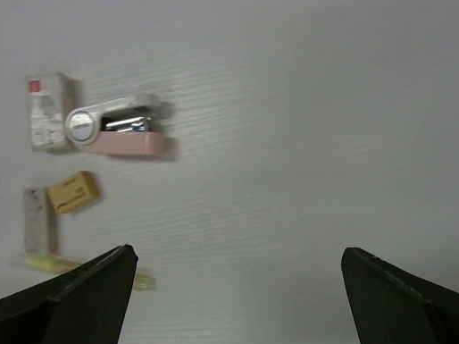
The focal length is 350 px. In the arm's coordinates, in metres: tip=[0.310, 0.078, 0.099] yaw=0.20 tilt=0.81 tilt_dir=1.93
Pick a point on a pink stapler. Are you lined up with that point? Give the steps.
Pink stapler: pixel (115, 128)
Where the gripper would land, going straight down: (263, 226)
Error right in the picture ≈ -0.098 m
Error up in the picture ≈ 0.069 m
Picture right, in the arm's axes = (cos(yaw), sin(yaw)) = (cos(0.20), sin(0.20)) = (0.980, 0.199)
Picture up, in the arm's axes = (-sin(yaw), cos(yaw)) = (-0.199, 0.980)
Move = error right × picture right + error up × picture up = -0.098 × (0.980, 0.199) + 0.069 × (-0.199, 0.980) = (-0.110, 0.048) m
Target = tip + move = (0.310, 0.078) + (-0.110, 0.048) = (0.200, 0.126) m
Length of the move = √((-0.110)² + 0.048²) = 0.120 m
Lined up (within 0.02 m)? 0.120 ≥ 0.02, so no
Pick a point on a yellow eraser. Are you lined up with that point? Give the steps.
Yellow eraser: pixel (77, 190)
Where the gripper would land, going straight down: (263, 226)
Error right in the picture ≈ -0.135 m
Error up in the picture ≈ 0.026 m
Picture right, in the arm's axes = (cos(yaw), sin(yaw)) = (cos(0.20), sin(0.20)) = (0.980, 0.199)
Picture up, in the arm's axes = (-sin(yaw), cos(yaw)) = (-0.199, 0.980)
Move = error right × picture right + error up × picture up = -0.135 × (0.980, 0.199) + 0.026 × (-0.199, 0.980) = (-0.137, -0.001) m
Target = tip + move = (0.310, 0.078) + (-0.137, -0.001) = (0.173, 0.077) m
Length of the move = √((-0.137)² + (-0.001)²) = 0.137 m
Lined up (within 0.02 m)? 0.137 ≥ 0.02, so no
